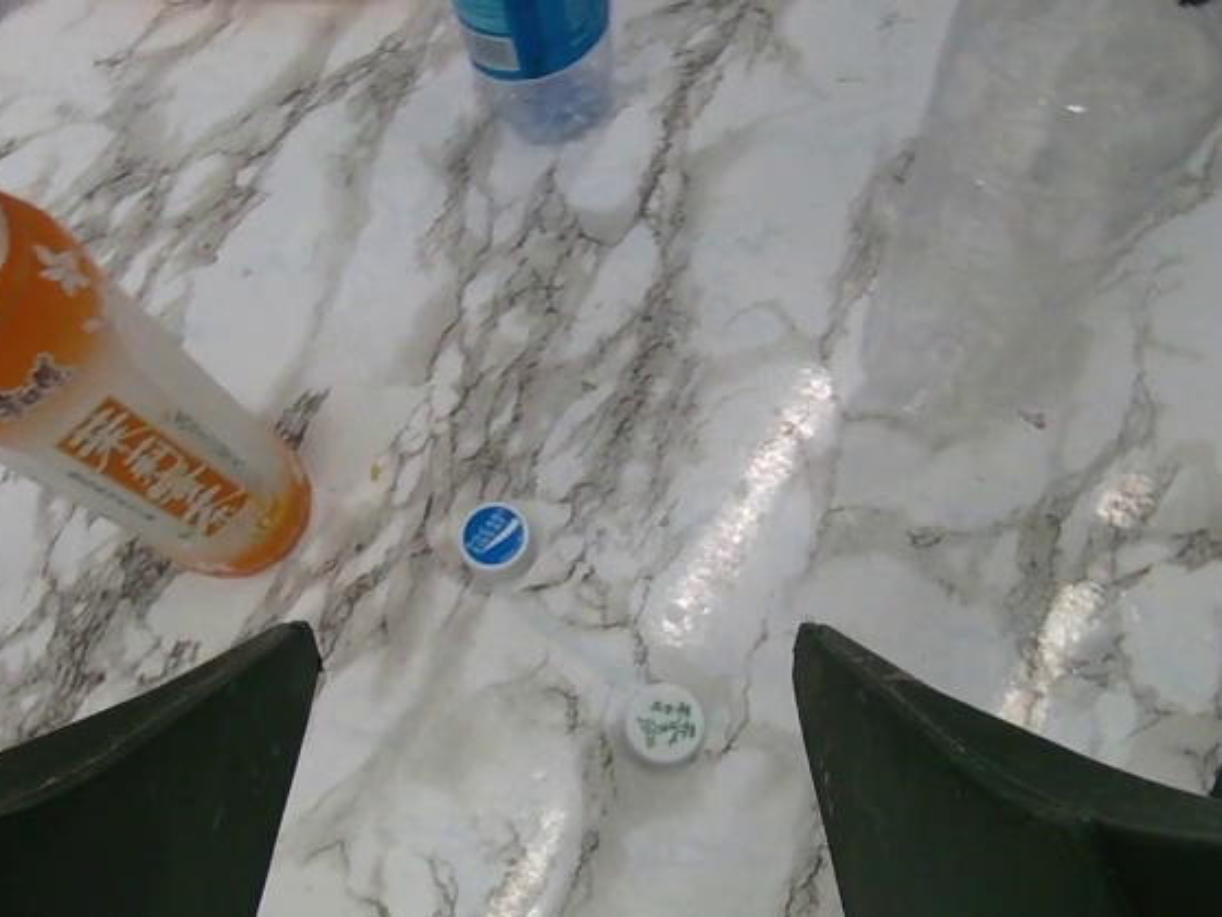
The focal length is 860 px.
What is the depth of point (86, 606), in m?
0.364
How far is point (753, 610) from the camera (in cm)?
33.2
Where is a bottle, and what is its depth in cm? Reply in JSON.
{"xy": [18, 352], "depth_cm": 20.8}
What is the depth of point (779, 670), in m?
0.324
